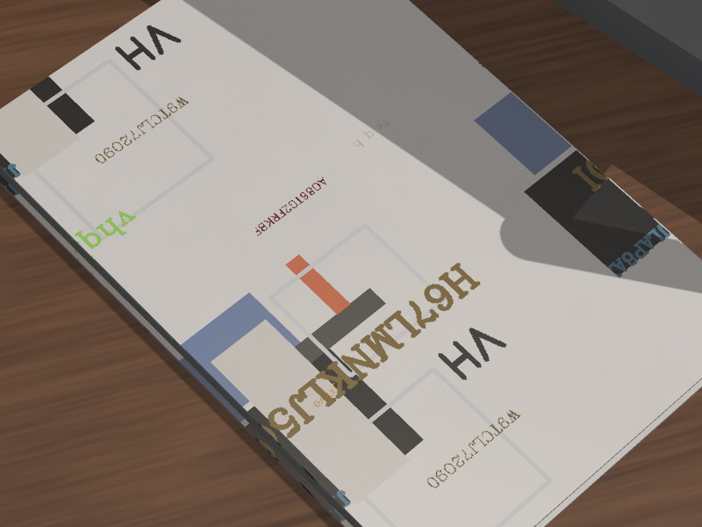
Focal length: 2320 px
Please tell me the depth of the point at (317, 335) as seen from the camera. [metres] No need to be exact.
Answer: 0.58m.
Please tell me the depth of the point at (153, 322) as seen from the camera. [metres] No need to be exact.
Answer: 0.58m.
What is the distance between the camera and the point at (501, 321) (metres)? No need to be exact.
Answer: 0.58m.
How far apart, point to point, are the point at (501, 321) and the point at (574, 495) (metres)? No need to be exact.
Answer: 0.05m.
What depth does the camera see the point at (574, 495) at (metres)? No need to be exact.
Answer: 0.57m.
